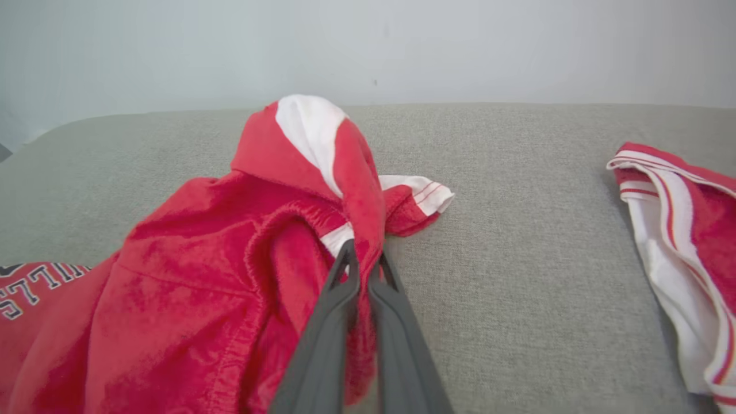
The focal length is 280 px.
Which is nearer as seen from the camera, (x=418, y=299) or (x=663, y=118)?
(x=418, y=299)

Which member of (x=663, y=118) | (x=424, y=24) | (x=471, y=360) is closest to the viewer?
(x=471, y=360)

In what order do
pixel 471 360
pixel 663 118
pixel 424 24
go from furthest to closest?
1. pixel 424 24
2. pixel 663 118
3. pixel 471 360

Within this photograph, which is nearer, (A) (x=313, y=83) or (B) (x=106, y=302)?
(B) (x=106, y=302)

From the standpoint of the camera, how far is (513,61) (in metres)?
0.431

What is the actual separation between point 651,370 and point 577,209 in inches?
3.77

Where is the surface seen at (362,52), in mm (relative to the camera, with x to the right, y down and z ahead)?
(-6, -262, 468)

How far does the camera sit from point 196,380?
0.128 m

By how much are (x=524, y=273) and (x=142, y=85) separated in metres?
0.790

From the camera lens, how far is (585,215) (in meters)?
0.179

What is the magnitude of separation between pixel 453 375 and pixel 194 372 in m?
0.123

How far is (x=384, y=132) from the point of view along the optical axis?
0.868 feet

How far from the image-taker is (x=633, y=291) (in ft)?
0.480

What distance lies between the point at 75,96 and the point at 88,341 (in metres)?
0.837

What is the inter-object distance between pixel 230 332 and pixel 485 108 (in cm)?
28.6

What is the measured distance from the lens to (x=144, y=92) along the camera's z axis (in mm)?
611

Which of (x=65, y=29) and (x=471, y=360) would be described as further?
(x=65, y=29)

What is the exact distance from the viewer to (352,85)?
1.700ft

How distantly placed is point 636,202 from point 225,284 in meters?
0.244

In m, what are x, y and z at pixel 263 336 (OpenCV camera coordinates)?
(-0.051, 0.064, 0.141)

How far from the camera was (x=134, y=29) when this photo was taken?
49.9cm

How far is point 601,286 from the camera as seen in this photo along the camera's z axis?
150 millimetres

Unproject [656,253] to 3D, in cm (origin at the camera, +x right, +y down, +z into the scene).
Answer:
(16.0, 2.4, 14.9)
